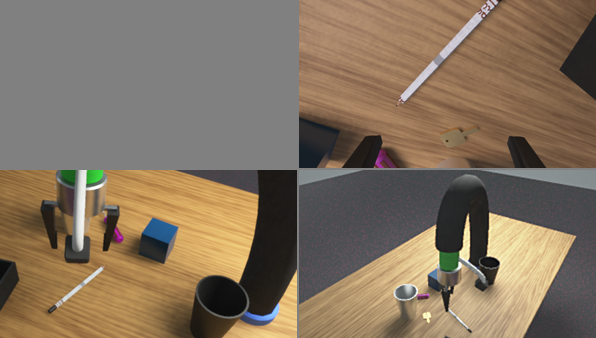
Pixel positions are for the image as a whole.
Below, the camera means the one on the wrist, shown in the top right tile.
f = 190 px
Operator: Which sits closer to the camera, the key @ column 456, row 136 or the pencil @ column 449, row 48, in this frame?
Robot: pencil
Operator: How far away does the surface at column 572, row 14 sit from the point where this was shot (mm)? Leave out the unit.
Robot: 148
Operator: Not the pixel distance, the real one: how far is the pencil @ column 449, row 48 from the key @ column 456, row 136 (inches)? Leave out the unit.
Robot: 4.1
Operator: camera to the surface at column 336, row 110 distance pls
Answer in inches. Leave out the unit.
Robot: 7.5
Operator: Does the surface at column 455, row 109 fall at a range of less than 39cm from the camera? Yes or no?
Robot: yes
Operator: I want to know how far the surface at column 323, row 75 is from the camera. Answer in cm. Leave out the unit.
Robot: 16.8
